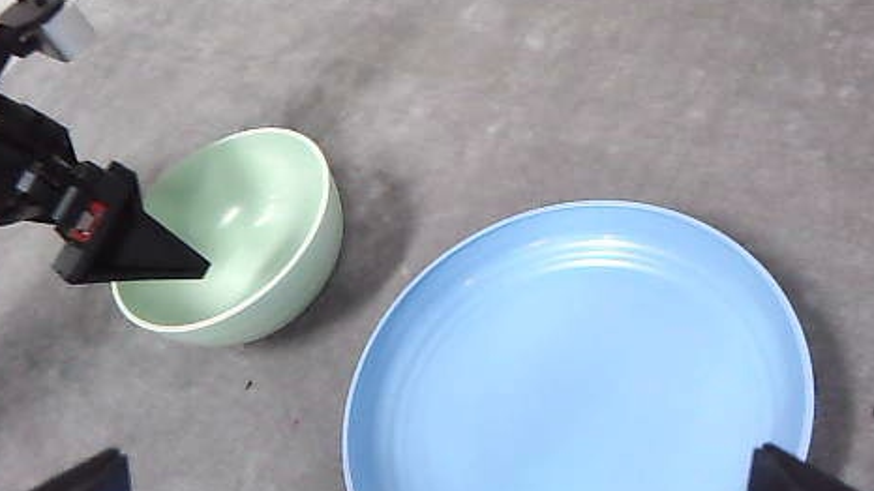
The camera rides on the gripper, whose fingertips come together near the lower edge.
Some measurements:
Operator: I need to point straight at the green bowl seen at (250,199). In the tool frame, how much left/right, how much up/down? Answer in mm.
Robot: 116 millimetres left, then 75 millimetres down.
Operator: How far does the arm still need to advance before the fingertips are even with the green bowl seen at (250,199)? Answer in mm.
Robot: 398 millimetres.
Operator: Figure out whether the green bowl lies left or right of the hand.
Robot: Left.
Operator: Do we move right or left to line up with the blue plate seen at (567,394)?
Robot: Right.
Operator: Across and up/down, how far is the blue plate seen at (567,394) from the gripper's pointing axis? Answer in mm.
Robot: 56 millimetres right, then 114 millimetres down.
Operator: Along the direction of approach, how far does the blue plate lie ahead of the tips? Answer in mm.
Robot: 223 millimetres.
